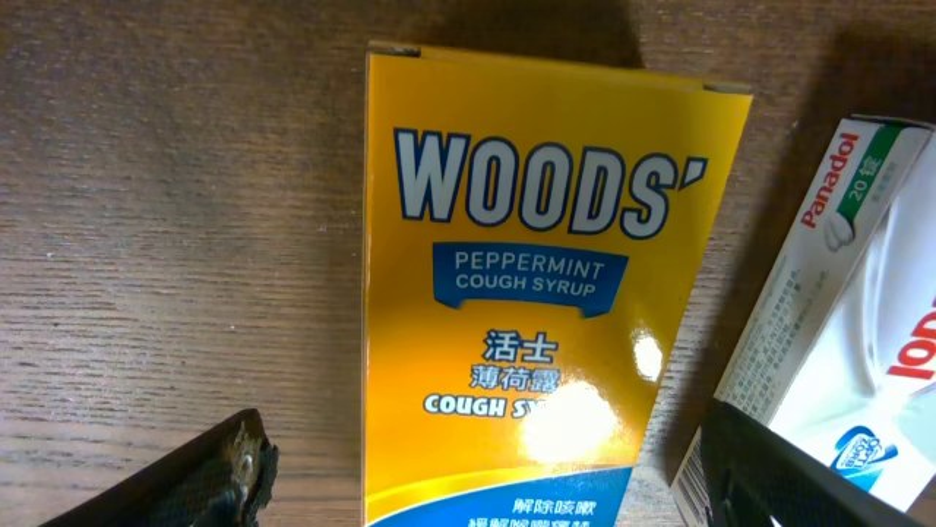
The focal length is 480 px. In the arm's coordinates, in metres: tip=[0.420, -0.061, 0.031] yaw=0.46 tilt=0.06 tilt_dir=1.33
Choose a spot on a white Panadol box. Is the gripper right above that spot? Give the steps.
White Panadol box: at (829, 371)
Spot straight below the gripper: (462, 436)
Gap right in the picture ≈ 0.086 m
Gap up in the picture ≈ 0.003 m
Picture right, in the arm's axes = (cos(yaw), sin(yaw)) = (cos(0.46), sin(0.46)) = (0.896, 0.444)
Picture up, in the arm's axes = (-sin(yaw), cos(yaw)) = (-0.444, 0.896)
Move = gap right * picture right + gap up * picture up = 0.086 * (0.896, 0.444) + 0.003 * (-0.444, 0.896) = (0.076, 0.041) m
Target = tip + move = (0.420, -0.061) + (0.076, 0.041) = (0.496, -0.020) m
Distance to move = sqrt(0.076^2 + 0.041^2) = 0.086 m
Lined up (within 0.02 m)? 0.086 >= 0.02, so no
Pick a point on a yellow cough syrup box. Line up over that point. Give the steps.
Yellow cough syrup box: at (550, 163)
Spot straight below the gripper: (462, 436)
Gap right in the picture ≈ 0.014 m
Gap up in the picture ≈ 0.055 m
Picture right, in the arm's axes = (cos(yaw), sin(yaw)) = (cos(0.46), sin(0.46)) = (0.896, 0.444)
Picture up, in the arm's axes = (-sin(yaw), cos(yaw)) = (-0.444, 0.896)
Move = gap right * picture right + gap up * picture up = 0.014 * (0.896, 0.444) + 0.055 * (-0.444, 0.896) = (-0.012, 0.055) m
Target = tip + move = (0.420, -0.061) + (-0.012, 0.055) = (0.408, -0.006) m
Distance to move = sqrt((-0.012)^2 + 0.055^2) = 0.056 m
Lined up already (within 0.02 m)? 0.056 >= 0.02, so no
